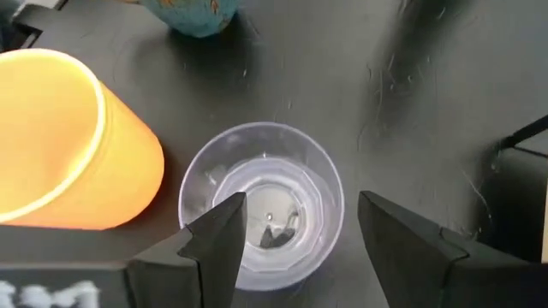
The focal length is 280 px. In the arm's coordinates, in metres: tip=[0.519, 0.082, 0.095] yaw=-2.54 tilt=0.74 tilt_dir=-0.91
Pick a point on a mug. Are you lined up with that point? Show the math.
Mug: at (199, 17)
Where the gripper would land, going straight down: (298, 227)
Gap right in the picture ≈ -0.075 m
Gap up in the picture ≈ 0.156 m
Picture right, in the arm's axes = (cos(yaw), sin(yaw)) = (cos(-2.54), sin(-2.54)) = (-0.824, -0.566)
Picture up, in the arm's axes = (-sin(yaw), cos(yaw)) = (0.566, -0.824)
Move = gap right × picture right + gap up × picture up = -0.075 × (-0.824, -0.566) + 0.156 × (0.566, -0.824) = (0.150, -0.086) m
Target = tip + move = (0.519, 0.082) + (0.150, -0.086) = (0.669, -0.004) m
Length of the move = √(0.150² + (-0.086)²) = 0.173 m
Lined up (within 0.02 m)? 0.173 ≥ 0.02, so no
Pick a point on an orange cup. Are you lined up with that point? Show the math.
Orange cup: at (57, 107)
Where the gripper would land, going straight down: (298, 227)
Gap right in the picture ≈ -0.151 m
Gap up in the picture ≈ 0.067 m
Picture right, in the arm's axes = (cos(yaw), sin(yaw)) = (cos(-2.54), sin(-2.54)) = (-0.824, -0.566)
Picture up, in the arm's axes = (-sin(yaw), cos(yaw)) = (0.566, -0.824)
Move = gap right × picture right + gap up × picture up = -0.151 × (-0.824, -0.566) + 0.067 × (0.566, -0.824) = (0.162, 0.030) m
Target = tip + move = (0.519, 0.082) + (0.162, 0.030) = (0.681, 0.112) m
Length of the move = √(0.162² + 0.030²) = 0.165 m
Lined up (within 0.02 m)? 0.165 ≥ 0.02, so no
